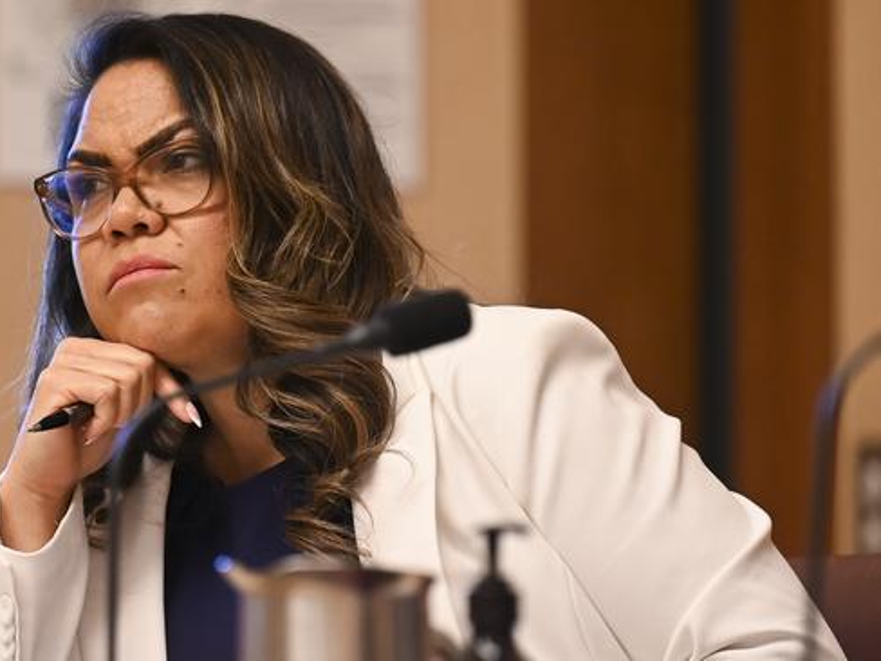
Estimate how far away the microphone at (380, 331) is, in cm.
458.2
